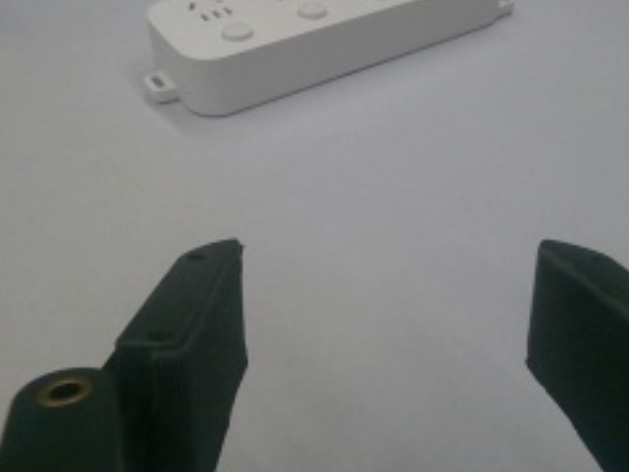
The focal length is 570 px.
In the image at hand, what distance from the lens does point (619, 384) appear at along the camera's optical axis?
2.91 inches

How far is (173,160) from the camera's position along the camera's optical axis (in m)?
0.26

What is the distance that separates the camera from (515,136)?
0.27m

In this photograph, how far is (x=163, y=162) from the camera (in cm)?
25.6

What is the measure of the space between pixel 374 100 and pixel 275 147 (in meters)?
0.06

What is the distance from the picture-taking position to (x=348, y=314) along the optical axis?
202mm

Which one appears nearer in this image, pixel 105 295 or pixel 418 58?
pixel 105 295

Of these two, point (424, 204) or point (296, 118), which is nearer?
point (424, 204)

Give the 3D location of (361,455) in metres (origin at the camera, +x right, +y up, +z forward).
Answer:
(0.014, -0.065, 0.167)

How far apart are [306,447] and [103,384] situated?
113mm

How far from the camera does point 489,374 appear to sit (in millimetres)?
186

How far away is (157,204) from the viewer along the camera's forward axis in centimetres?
23.8

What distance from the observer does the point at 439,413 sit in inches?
6.96

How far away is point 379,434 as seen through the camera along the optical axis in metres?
0.17

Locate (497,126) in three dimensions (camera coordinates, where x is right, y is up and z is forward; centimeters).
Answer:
(9.0, 5.4, 27.9)

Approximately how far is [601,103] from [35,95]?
29.1 cm

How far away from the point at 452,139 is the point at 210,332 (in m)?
0.22

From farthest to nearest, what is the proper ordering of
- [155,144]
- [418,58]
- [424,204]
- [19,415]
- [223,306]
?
[418,58] → [155,144] → [424,204] → [223,306] → [19,415]

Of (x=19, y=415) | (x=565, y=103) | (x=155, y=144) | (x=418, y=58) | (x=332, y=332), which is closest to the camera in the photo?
(x=19, y=415)

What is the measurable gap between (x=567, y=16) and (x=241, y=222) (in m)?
0.27

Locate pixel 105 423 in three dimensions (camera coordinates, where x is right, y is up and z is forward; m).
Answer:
(-0.022, -0.020, 0.061)

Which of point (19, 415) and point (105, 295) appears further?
point (105, 295)

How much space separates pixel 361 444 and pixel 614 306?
0.367ft
